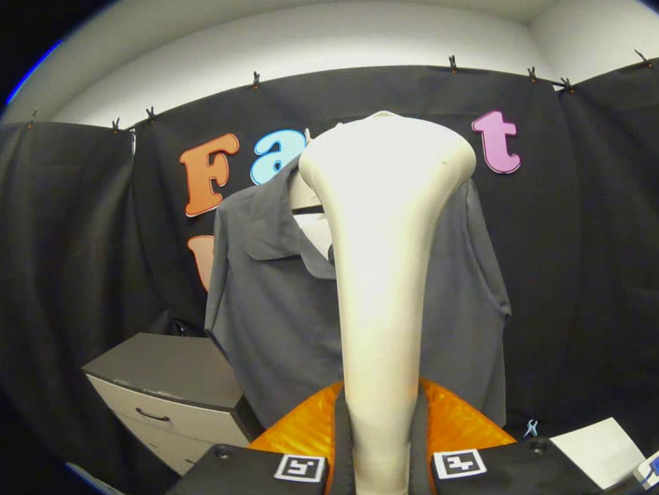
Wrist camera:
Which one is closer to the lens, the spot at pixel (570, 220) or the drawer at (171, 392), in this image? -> drawer at (171, 392)
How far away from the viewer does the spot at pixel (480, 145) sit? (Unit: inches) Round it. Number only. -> 38
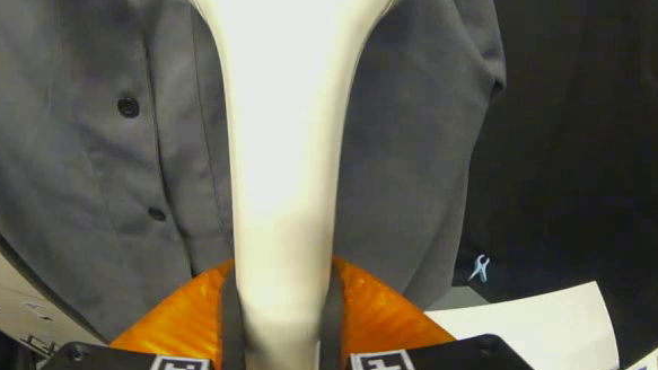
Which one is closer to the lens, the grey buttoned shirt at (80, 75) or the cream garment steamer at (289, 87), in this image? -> cream garment steamer
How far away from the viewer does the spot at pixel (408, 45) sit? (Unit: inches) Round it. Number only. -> 8
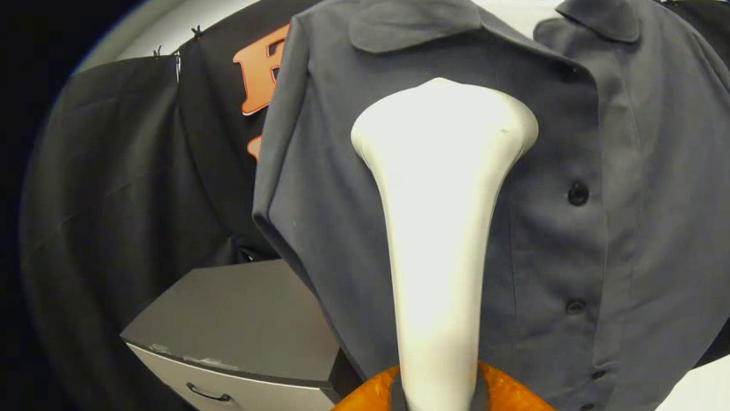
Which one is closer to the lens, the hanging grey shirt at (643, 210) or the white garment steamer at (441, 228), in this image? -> white garment steamer
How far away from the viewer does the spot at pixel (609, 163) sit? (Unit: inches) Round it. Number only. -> 6
